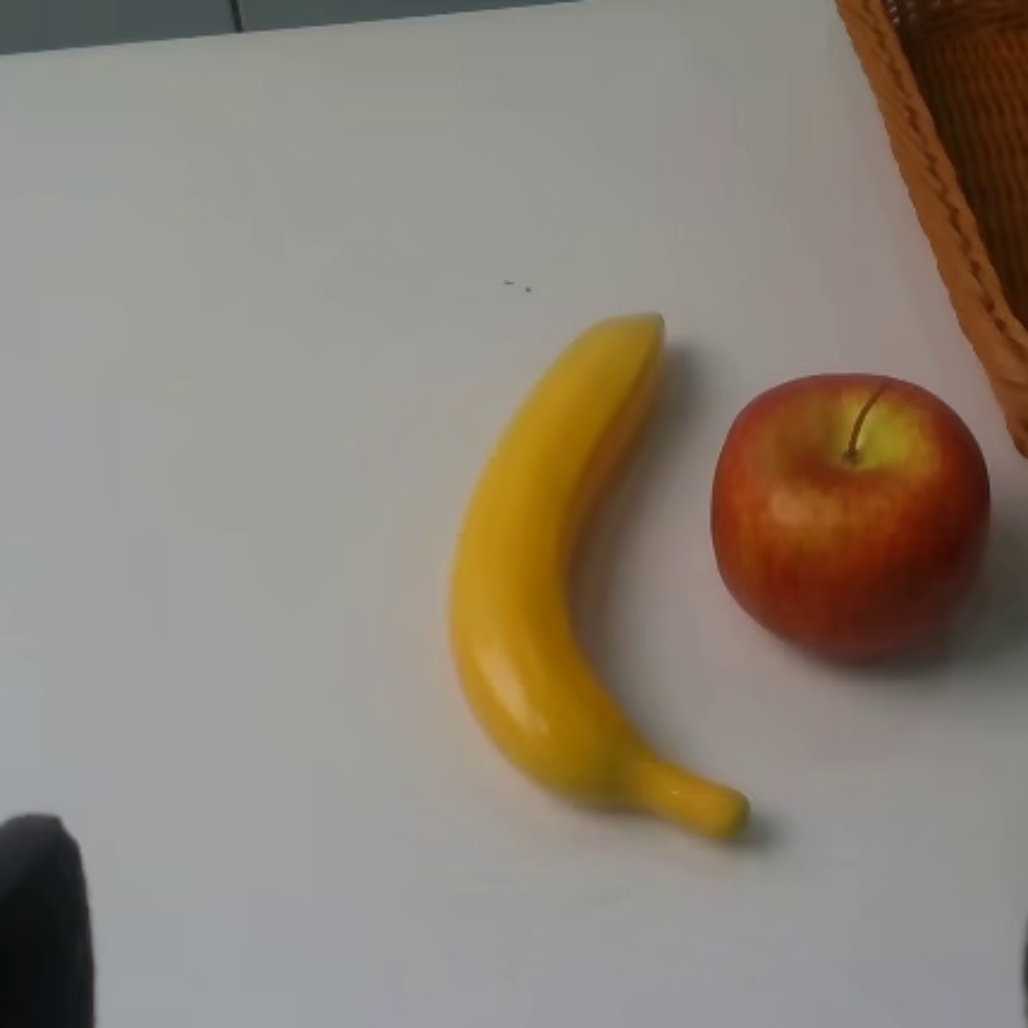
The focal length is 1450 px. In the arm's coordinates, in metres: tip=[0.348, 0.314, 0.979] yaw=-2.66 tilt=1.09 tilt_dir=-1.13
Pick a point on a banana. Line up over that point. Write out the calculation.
Banana: at (546, 594)
Where the gripper would land: below the picture
Gap right in the picture ~ 0.026 m
Gap up in the picture ~ 0.192 m
Picture right, in the arm's axes = (cos(yaw), sin(yaw)) = (cos(-2.66), sin(-2.66)) = (-0.886, -0.463)
Picture up, in the arm's axes = (-sin(yaw), cos(yaw)) = (0.463, -0.886)
Move = gap right * picture right + gap up * picture up = 0.026 * (-0.886, -0.463) + 0.192 * (0.463, -0.886) = (0.066, -0.182) m
Goal = tip + move = (0.348, 0.314) + (0.066, -0.182) = (0.414, 0.132) m
Distance to move = sqrt(0.066**2 + (-0.182)**2) = 0.194 m
Already lined up (within 0.02 m)? 0.194 >= 0.02, so no
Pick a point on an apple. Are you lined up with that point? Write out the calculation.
Apple: at (849, 512)
Where the gripper would land: below the picture
Gap right in the picture ~ 0.104 m
Gap up in the picture ~ 0.188 m
Picture right, in the arm's axes = (cos(yaw), sin(yaw)) = (cos(-2.66), sin(-2.66)) = (-0.886, -0.463)
Picture up, in the arm's axes = (-sin(yaw), cos(yaw)) = (0.463, -0.886)
Move = gap right * picture right + gap up * picture up = 0.104 * (-0.886, -0.463) + 0.188 * (0.463, -0.886) = (-0.005, -0.215) m
Goal = tip + move = (0.348, 0.314) + (-0.005, -0.215) = (0.343, 0.099) m
Distance to move = sqrt((-0.005)**2 + (-0.215)**2) = 0.215 m
Lined up (within 0.02 m)? 0.215 >= 0.02, so no
